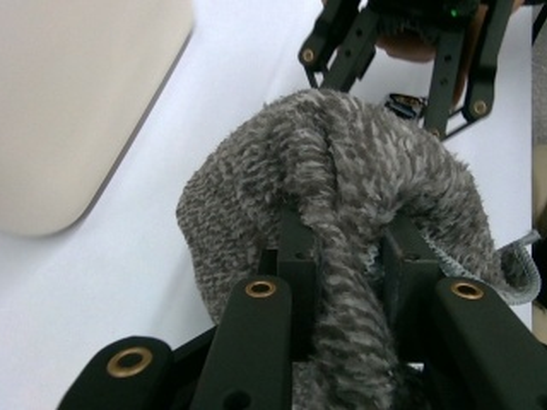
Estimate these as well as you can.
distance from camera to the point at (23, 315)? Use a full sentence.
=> The depth of the point at (23, 315) is 0.255 meters.
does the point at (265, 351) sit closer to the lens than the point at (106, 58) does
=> Yes.
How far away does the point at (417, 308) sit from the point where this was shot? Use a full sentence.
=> The point at (417, 308) lies at roughly 0.073 meters from the camera.
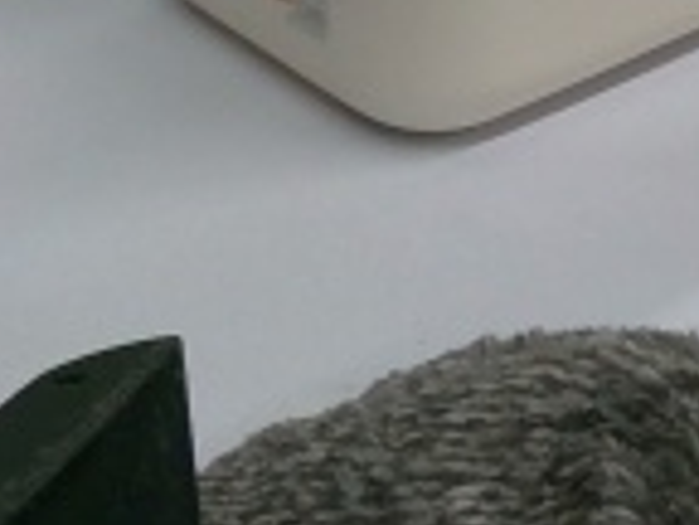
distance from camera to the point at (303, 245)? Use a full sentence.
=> The depth of the point at (303, 245) is 0.283 meters.
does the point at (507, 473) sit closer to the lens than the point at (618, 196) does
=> Yes.
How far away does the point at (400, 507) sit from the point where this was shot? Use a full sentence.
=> The point at (400, 507) lies at roughly 0.148 meters from the camera.
